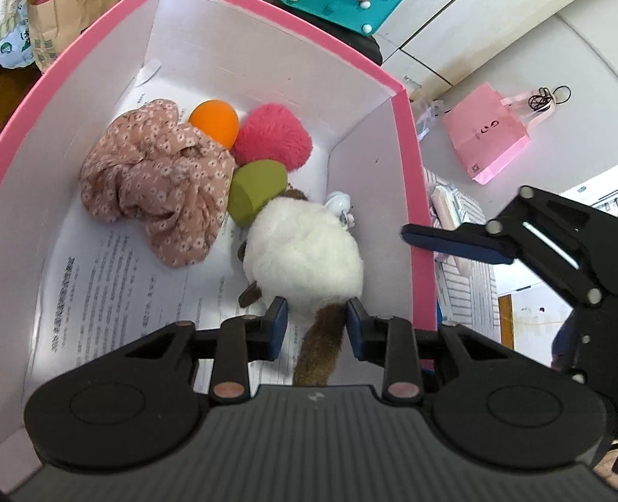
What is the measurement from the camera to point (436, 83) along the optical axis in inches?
40.89

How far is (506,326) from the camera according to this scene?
1.553 metres

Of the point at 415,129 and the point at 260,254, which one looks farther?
the point at 415,129

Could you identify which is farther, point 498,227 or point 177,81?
point 177,81

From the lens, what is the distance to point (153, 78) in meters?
0.196

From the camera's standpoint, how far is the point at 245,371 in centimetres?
6.9

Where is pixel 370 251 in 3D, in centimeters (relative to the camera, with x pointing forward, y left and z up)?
(19.2, -4.0, 0.0)

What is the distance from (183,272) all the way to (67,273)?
8.1 cm

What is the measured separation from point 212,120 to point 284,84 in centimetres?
6.7

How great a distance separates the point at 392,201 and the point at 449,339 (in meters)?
0.116

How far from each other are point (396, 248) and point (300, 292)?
0.064m

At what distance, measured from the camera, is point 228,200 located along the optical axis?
0.650 ft

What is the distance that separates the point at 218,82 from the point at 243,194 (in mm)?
106

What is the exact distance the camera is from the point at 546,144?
68.5 centimetres

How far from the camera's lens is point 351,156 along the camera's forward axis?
0.789 feet

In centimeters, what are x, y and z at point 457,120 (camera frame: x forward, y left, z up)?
(93.9, -55.7, 48.5)

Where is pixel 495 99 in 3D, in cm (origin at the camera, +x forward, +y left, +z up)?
(79.4, -65.5, 52.3)

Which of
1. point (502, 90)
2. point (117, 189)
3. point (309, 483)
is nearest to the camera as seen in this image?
point (309, 483)

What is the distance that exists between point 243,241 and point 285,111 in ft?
0.356

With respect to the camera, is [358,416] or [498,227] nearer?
[358,416]

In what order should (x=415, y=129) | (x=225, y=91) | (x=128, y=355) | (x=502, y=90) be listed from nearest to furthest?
(x=128, y=355)
(x=415, y=129)
(x=225, y=91)
(x=502, y=90)

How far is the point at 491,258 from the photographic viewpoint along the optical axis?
12.5 centimetres

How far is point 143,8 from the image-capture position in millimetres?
117
